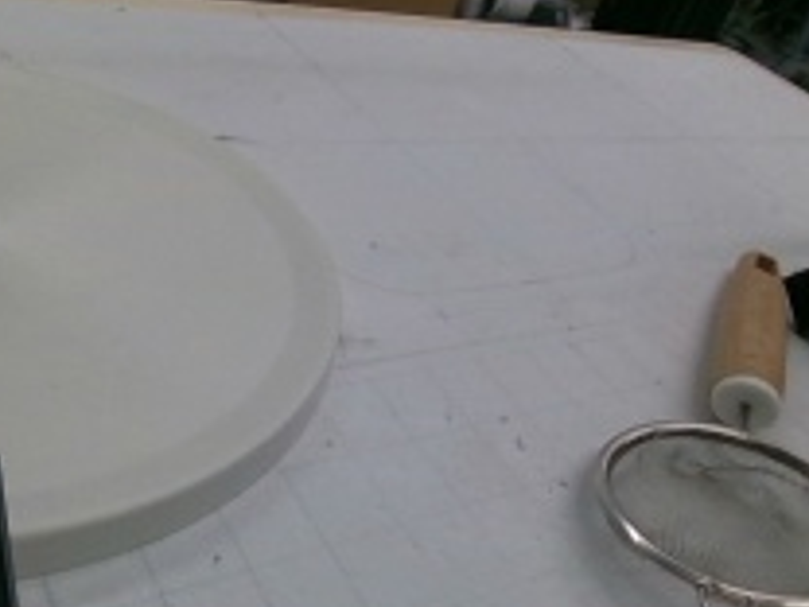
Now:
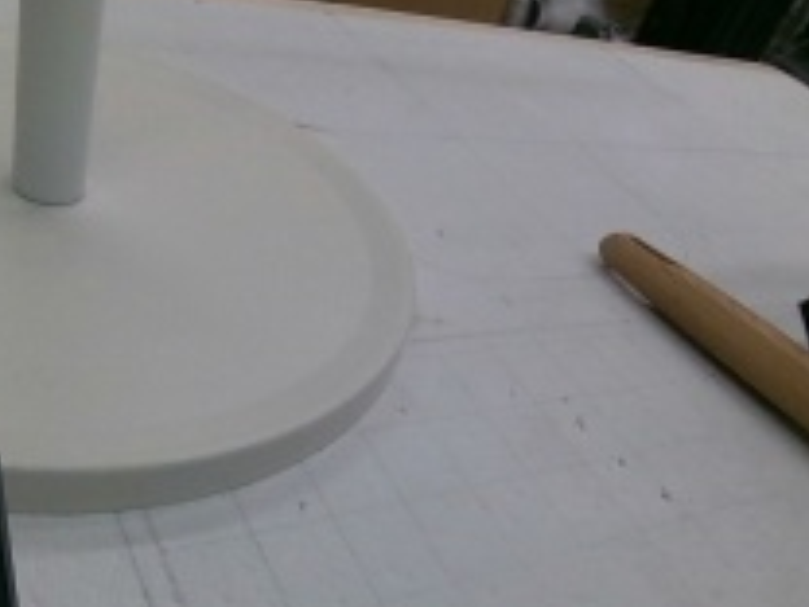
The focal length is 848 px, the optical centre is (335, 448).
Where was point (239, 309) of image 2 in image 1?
[149, 347]
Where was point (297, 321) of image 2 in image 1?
[213, 355]
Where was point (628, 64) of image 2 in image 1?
[573, 52]
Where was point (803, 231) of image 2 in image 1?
[753, 219]
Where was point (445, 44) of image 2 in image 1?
[383, 42]
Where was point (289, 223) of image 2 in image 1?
[208, 248]
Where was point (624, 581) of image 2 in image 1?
out of view
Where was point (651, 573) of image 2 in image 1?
[593, 605]
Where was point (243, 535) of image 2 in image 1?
[151, 597]
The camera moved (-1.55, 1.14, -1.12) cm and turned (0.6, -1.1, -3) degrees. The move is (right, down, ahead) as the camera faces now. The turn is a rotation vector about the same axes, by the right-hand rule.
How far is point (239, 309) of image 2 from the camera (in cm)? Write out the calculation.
Same point in image 1: (149, 347)
Lens distortion: small
Without the rotation = (149, 347) rotated by (-0.6, 1.1, 3) degrees = (171, 347)
Shift in x = 171 − 239 = -68 px
Pixels from centre = 171 − 335 = -164 px
Depth = (focal length × move right − pixels from centre × move ahead) / shift = (848 × (-1.55) − (-164) × (-1.12)) / (-68) = (-1314.4 − 183.68) / (-68) = -1498.08 / (-68) = 22.0 cm
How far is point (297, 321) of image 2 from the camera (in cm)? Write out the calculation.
Same point in image 1: (213, 355)
Lens distortion: small
Without the rotation = (213, 355) rotated by (-0.6, 1.1, 3) degrees = (234, 358)
Shift in x = 234 − 297 = -63 px
Pixels from centre = 234 − 335 = -101 px
Depth = (focal length × move right − pixels from centre × move ahead) / shift = (848 × (-1.55) − (-101) × (-1.12)) / (-63) = (-1314.4 − 113.12) / (-63) = -1427.52 / (-63) = 22.7 cm
